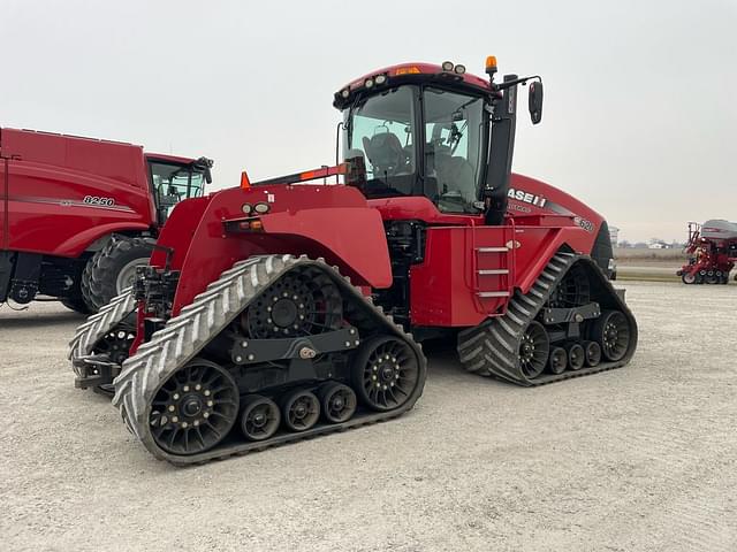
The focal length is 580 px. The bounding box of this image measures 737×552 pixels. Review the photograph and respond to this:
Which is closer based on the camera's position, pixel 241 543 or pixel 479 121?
pixel 241 543

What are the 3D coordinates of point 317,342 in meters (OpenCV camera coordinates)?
(-0.35, 0.45, 3.99)

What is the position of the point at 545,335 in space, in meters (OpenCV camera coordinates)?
(1.72, 0.58, 5.67)

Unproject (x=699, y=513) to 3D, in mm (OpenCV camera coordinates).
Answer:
(1660, 1192, 2918)

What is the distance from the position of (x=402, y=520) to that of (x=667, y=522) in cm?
128

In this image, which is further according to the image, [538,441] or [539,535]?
[538,441]

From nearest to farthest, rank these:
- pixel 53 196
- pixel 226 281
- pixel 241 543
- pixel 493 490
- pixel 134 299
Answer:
pixel 241 543 → pixel 493 490 → pixel 226 281 → pixel 134 299 → pixel 53 196

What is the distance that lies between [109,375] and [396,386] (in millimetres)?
2224

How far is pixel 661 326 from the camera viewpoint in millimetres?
9914

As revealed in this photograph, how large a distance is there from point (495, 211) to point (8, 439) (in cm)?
468

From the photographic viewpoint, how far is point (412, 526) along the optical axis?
275cm

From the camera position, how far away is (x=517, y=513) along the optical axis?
114 inches

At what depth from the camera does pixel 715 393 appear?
208 inches

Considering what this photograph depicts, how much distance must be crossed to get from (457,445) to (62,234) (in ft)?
24.0

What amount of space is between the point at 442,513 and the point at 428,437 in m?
1.12

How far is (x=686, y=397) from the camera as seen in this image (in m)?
5.16

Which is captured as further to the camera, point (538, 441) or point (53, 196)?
point (53, 196)

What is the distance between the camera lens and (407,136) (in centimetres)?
550

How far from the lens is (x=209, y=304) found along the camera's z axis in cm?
361

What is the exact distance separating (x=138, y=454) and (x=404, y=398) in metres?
1.92

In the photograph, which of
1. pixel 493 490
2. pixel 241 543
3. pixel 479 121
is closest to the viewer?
pixel 241 543

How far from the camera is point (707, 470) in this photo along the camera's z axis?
137 inches

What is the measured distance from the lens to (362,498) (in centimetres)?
304
